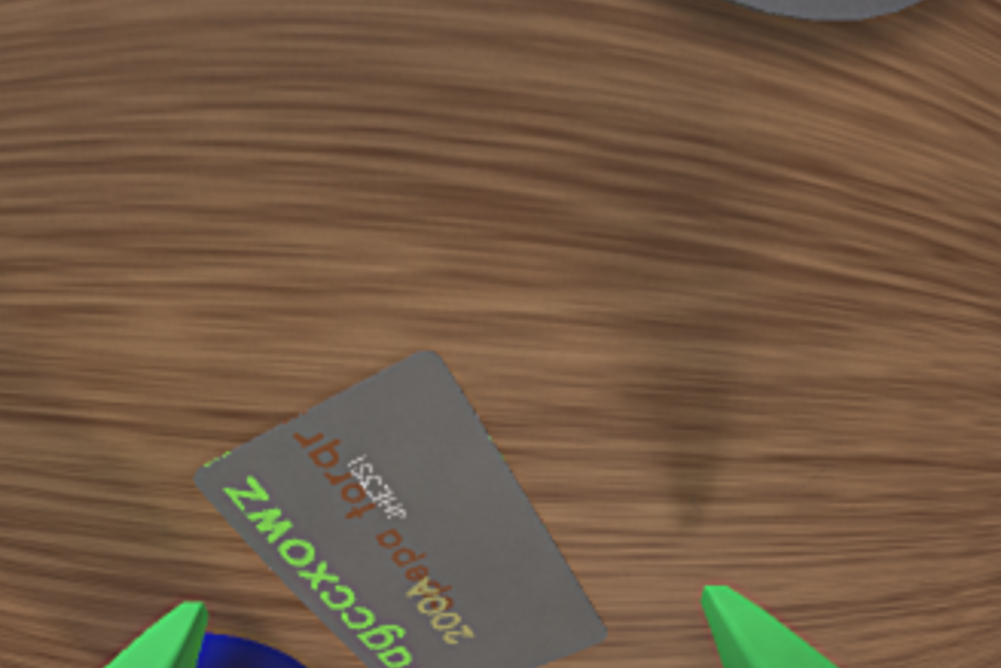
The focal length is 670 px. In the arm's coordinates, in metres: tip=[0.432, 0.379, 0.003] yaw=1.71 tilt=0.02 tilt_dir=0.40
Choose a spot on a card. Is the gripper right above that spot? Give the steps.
Card: pixel (407, 535)
Going straight down, the gripper lands at: (455, 579)
Offset right in the picture ≈ -0.009 m
Offset up in the picture ≈ 0.012 m
Picture right, in the arm's axes = (cos(yaw), sin(yaw)) = (cos(1.71), sin(1.71)) = (-0.139, 0.990)
Picture up, in the arm's axes = (-sin(yaw), cos(yaw)) = (-0.990, -0.139)
Move = offset right * picture right + offset up * picture up = -0.009 * (-0.139, 0.990) + 0.012 * (-0.990, -0.139) = (-0.011, -0.011) m
Target = tip + move = (0.432, 0.379) + (-0.011, -0.011) = (0.421, 0.368) m
Distance to move = sqrt((-0.011)^2 + (-0.011)^2) = 0.016 m
Lined up (within 0.02 m)? 0.016 < 0.02, so yes
